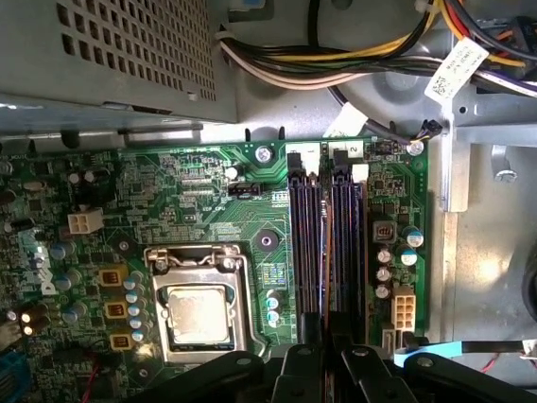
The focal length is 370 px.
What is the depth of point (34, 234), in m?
0.196
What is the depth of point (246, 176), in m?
0.184
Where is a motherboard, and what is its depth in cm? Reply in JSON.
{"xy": [147, 263], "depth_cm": 19.1}
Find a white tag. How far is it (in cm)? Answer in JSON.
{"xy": [468, 55], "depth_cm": 14.1}
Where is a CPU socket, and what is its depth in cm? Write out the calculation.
Pixel: (199, 280)
Edges: (156, 309), (250, 294)
Size in the image = √((250 − 156)² + (309 − 294)²) = 95 px
Actual size ≈ 5.0 cm
Distance = focal length × actual size ÷ size in the image = 370 × 5.0 ÷ 95 = 19.5 cm
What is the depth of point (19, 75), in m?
0.047
